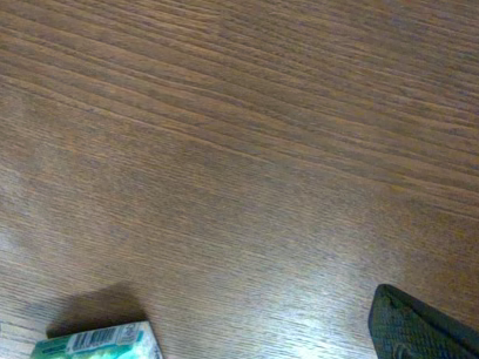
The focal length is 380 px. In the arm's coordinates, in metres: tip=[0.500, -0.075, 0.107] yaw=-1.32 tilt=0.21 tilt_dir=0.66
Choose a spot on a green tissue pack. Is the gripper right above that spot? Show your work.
Green tissue pack: at (110, 356)
Spot straight below the gripper: (202, 182)
Error right in the image ≈ -0.048 m
Error up in the image ≈ -0.095 m
Image right, in the arm's axes = (cos(yaw), sin(yaw)) = (cos(-1.32), sin(-1.32)) = (0.248, -0.969)
Image up, in the arm's axes = (-sin(yaw), cos(yaw)) = (0.969, 0.248)
Move = error right × image right + error up × image up = -0.048 × (0.248, -0.969) + (-0.095) × (0.969, 0.248) = (-0.104, 0.023) m
New position = tip + move = (0.500, -0.075) + (-0.104, 0.023) = (0.396, -0.052) m
Distance to move = √((-0.104)² + 0.023²) = 0.107 m
Lined up (within 0.02 m)? 0.107 ≥ 0.02, so no
